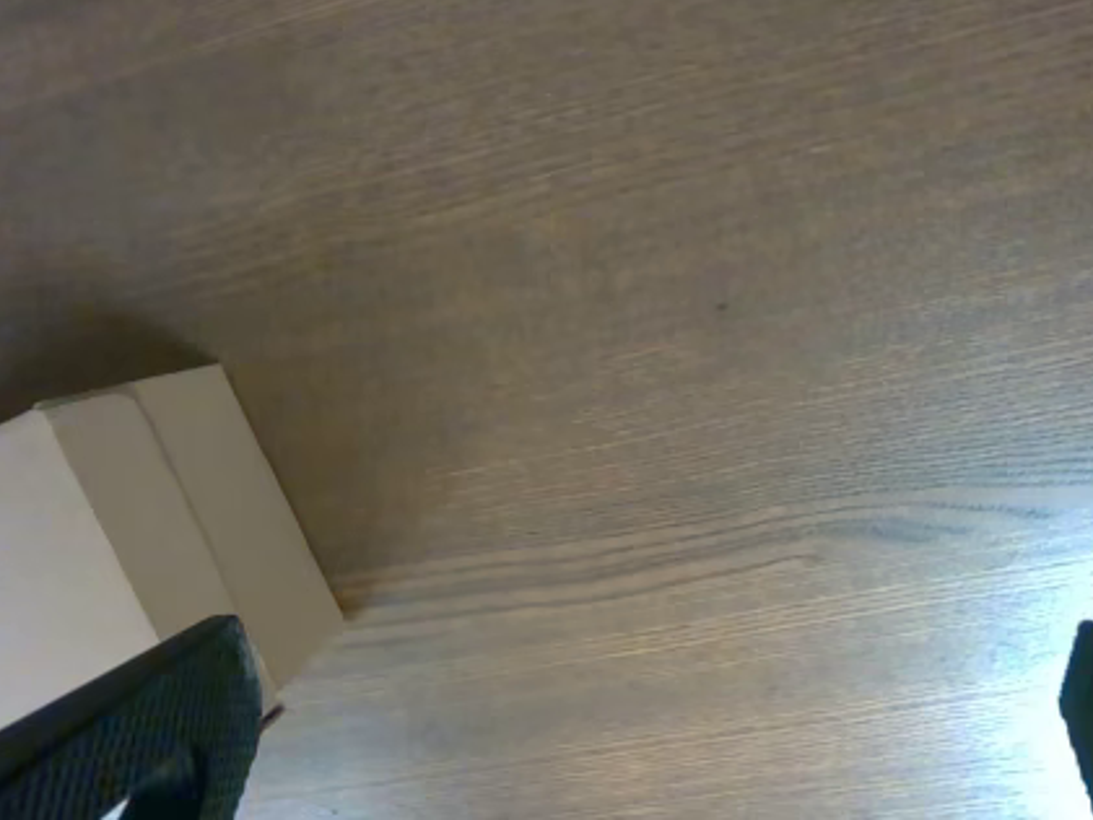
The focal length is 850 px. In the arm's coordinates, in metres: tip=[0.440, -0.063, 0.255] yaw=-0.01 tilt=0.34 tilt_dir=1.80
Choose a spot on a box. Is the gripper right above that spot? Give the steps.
Box: pixel (94, 530)
Spot straight below the gripper: (722, 370)
Offset right in the picture: about -0.209 m
Offset up in the picture: about -0.046 m
Picture right, in the arm's axes = (cos(yaw), sin(yaw)) = (cos(-0.01), sin(-0.01)) = (1.000, -0.010)
Picture up, in the arm's axes = (-sin(yaw), cos(yaw)) = (0.010, 1.000)
Move = offset right * picture right + offset up * picture up = -0.209 * (1.000, -0.010) + (-0.046) * (0.010, 1.000) = (-0.209, -0.044) m
Goal = tip + move = (0.440, -0.063) + (-0.209, -0.044) = (0.231, -0.107) m
Distance to move = sqrt((-0.209)^2 + (-0.044)^2) = 0.214 m
Lined up (within 0.02 m)? 0.214 >= 0.02, so no
